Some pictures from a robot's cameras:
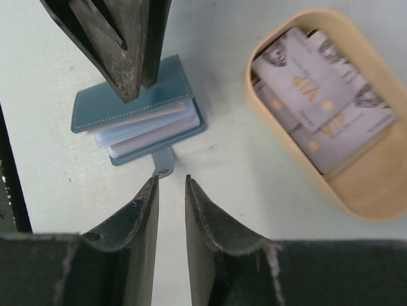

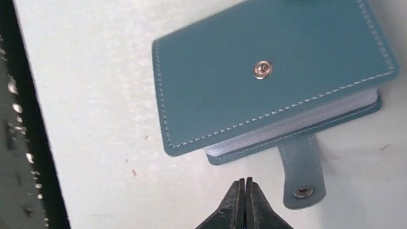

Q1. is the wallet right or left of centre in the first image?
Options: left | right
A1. left

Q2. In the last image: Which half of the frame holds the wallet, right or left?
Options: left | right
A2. right

